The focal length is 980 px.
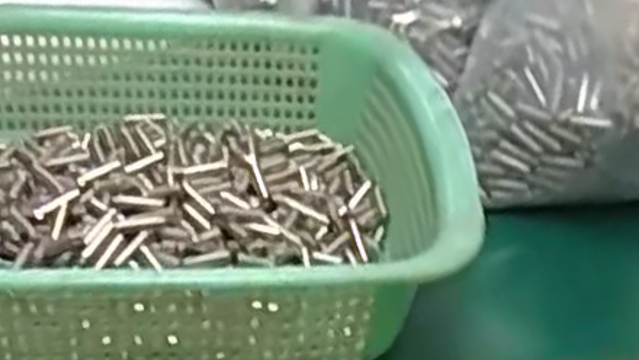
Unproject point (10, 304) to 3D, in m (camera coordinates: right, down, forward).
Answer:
(-0.108, 0.043, 0.341)

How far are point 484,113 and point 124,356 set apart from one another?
220mm

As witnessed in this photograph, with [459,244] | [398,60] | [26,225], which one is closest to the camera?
[459,244]

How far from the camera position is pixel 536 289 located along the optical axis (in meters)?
0.531

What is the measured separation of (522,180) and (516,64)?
0.058 meters

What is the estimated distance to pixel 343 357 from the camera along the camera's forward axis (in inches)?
15.37

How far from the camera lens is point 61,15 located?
501 millimetres

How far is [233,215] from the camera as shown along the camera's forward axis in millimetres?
421

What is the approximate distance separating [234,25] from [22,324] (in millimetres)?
220

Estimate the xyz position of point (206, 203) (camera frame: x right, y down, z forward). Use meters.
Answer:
(-0.049, 0.010, 0.426)

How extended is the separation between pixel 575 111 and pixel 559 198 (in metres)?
0.053

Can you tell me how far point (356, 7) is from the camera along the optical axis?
0.540 metres

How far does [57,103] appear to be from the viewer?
0.519m

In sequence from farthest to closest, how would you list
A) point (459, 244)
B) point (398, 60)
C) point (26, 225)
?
point (398, 60) → point (26, 225) → point (459, 244)

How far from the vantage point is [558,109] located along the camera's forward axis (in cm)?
46.4

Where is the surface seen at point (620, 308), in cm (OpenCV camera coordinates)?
(16.7, 7.1, 54.0)

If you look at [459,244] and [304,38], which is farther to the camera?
[304,38]

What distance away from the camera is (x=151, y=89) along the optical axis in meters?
0.522

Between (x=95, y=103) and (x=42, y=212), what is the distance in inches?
4.53

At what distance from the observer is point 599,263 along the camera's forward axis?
0.530 metres

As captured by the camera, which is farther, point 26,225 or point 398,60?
point 398,60

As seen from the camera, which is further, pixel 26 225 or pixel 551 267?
pixel 551 267

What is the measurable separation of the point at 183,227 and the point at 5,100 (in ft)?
0.521
